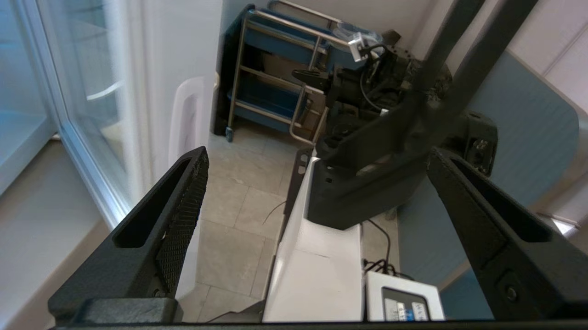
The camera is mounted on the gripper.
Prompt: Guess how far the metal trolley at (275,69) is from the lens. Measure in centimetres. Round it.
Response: 198 centimetres

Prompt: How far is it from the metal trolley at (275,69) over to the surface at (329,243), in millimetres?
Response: 1856 millimetres

